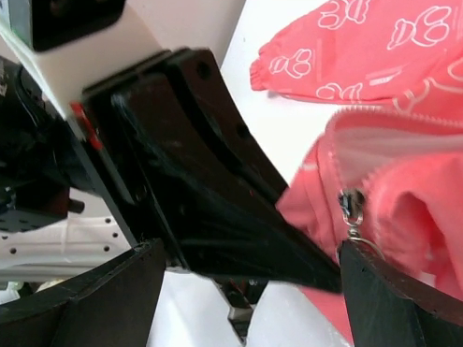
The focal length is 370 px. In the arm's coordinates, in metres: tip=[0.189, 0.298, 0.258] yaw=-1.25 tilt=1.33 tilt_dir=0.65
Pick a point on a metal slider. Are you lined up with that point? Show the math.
Metal slider: pixel (351, 206)
Where the gripper would land, going straight down: (288, 252)
Gap right in the picture ≈ 0.033 m
Gap up in the picture ≈ 0.013 m
Picture right, in the arm's axes = (cos(yaw), sin(yaw)) = (cos(-1.25), sin(-1.25)) = (0.315, -0.949)
Picture up, in the arm's axes = (-sin(yaw), cos(yaw)) = (0.949, 0.315)
Move = gap right · picture right + gap up · picture up = 0.033 · (0.315, -0.949) + 0.013 · (0.949, 0.315) = (0.023, -0.027) m
New position = tip + move = (0.189, 0.298) + (0.023, -0.027) = (0.212, 0.271) m
Length of the move = √(0.023² + (-0.027)²) = 0.035 m
Lined up (within 0.02 m)? 0.035 ≥ 0.02, so no
